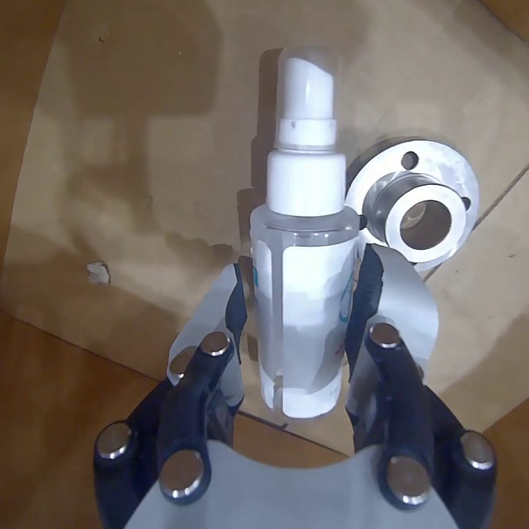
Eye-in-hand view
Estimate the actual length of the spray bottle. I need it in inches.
5.0 inches
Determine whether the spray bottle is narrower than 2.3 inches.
yep
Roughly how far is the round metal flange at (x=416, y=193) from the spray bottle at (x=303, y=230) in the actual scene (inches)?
1.7 inches
